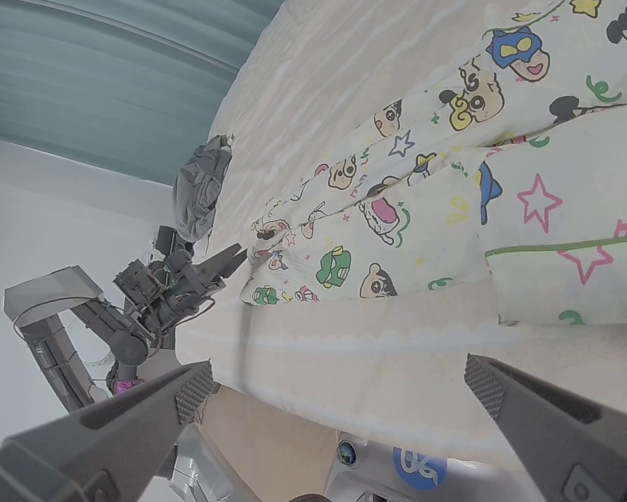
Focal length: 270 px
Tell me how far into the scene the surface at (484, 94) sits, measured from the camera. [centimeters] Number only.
14.1
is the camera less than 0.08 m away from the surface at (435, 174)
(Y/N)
N
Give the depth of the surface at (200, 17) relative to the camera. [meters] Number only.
1.140
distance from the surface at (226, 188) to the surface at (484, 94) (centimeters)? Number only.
80.1
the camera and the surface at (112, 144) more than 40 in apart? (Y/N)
Y
